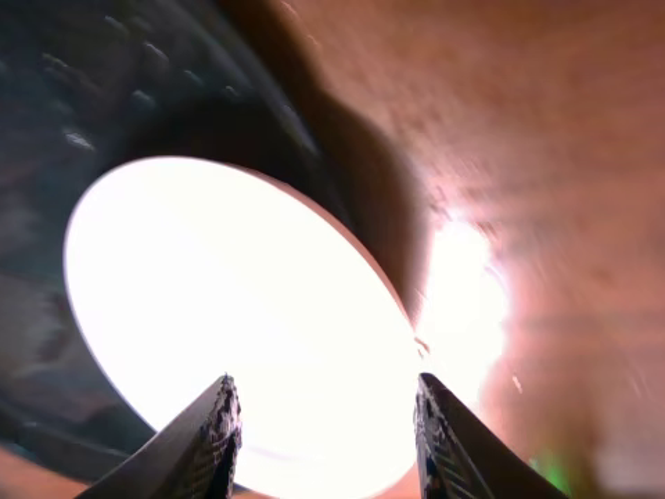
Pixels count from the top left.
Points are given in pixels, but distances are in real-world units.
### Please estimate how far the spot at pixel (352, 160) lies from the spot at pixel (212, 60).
67 millimetres

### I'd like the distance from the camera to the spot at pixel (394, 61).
164 millimetres

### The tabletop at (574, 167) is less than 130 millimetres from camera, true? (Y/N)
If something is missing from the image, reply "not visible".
N

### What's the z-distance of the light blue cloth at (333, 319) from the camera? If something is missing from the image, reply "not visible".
not visible

